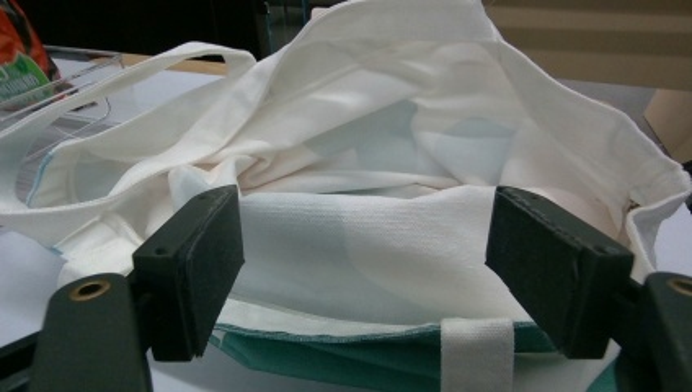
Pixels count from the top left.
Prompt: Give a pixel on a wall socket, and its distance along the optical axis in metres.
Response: I can't spot any wall socket.

